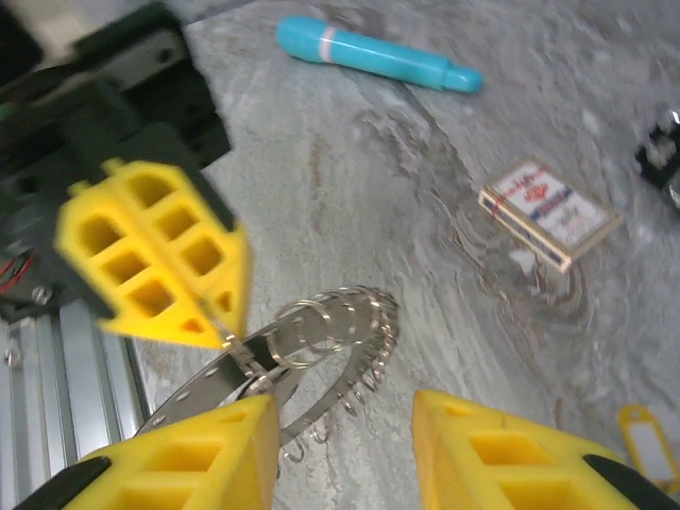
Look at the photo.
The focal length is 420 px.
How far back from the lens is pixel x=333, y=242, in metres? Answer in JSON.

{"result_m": 0.346}

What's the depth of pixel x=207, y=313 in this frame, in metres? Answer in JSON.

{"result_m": 0.126}

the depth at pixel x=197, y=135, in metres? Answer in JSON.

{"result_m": 0.168}

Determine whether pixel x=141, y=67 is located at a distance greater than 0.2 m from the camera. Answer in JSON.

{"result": false}

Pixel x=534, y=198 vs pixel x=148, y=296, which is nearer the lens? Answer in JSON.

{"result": "pixel x=148, y=296"}

